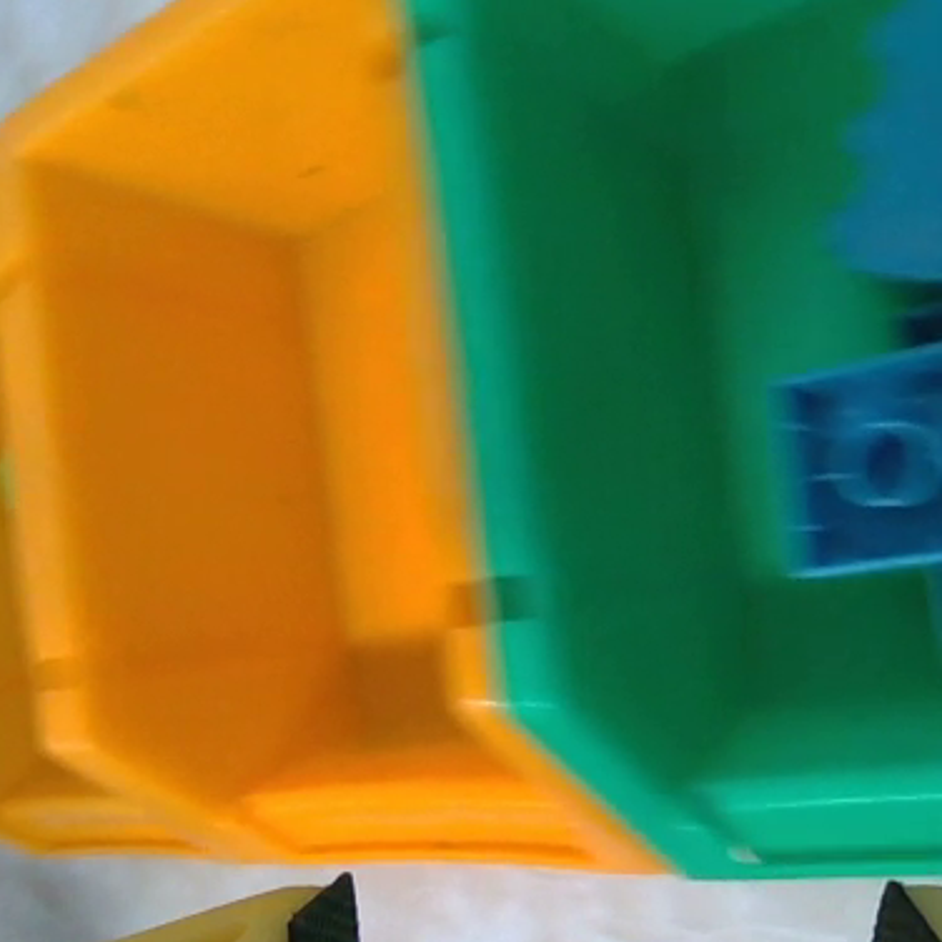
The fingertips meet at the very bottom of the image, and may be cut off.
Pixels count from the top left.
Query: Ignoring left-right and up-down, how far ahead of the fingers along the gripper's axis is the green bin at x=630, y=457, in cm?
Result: 9.7
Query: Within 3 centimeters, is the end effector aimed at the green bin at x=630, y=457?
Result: yes
